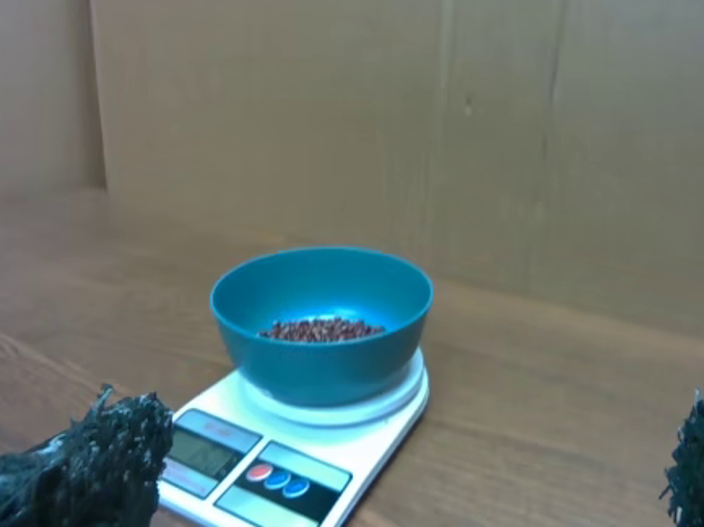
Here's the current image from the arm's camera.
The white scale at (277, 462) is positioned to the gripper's left.
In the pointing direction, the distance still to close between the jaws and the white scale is 17.8 centimetres.
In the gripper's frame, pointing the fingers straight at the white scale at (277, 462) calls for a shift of 10.1 centimetres left and 21.0 centimetres down.
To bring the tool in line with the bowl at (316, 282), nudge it left.
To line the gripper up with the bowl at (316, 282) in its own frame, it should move 10.5 centimetres left and 17.0 centimetres down.
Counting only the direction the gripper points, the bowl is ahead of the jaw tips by 34.5 centimetres.
